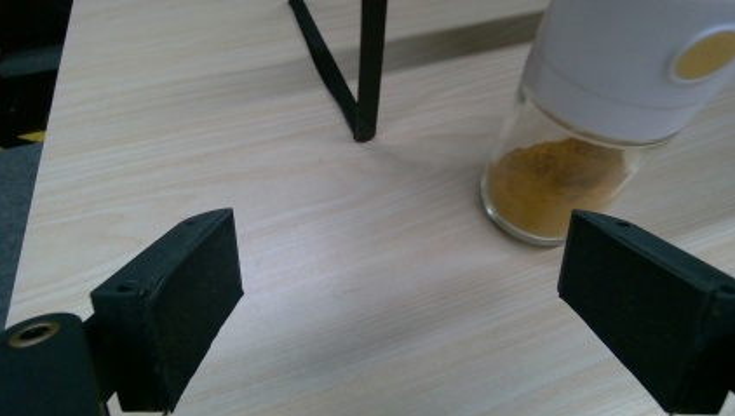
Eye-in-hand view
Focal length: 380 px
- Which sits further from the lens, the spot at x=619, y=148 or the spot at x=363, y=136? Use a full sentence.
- Of the two, the spot at x=363, y=136 and the spot at x=619, y=148, the farther is the spot at x=363, y=136.
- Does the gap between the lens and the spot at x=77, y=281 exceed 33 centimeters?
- No.
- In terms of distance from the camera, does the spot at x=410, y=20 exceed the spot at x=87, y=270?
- Yes.
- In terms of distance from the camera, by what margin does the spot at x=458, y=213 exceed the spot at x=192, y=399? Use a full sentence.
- The spot at x=458, y=213 sits deeper in the scene than the spot at x=192, y=399, by 5.6 centimeters.
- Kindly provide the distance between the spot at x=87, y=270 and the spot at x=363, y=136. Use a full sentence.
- Taking depth into account, the spot at x=87, y=270 and the spot at x=363, y=136 are 16.1 centimeters apart.
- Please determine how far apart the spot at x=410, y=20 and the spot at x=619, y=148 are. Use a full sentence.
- The Euclidean distance from the spot at x=410, y=20 to the spot at x=619, y=148 measures 24.1 centimeters.
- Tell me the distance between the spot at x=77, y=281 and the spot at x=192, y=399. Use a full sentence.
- From the spot at x=77, y=281 to the spot at x=192, y=399 it is 8.5 centimeters.
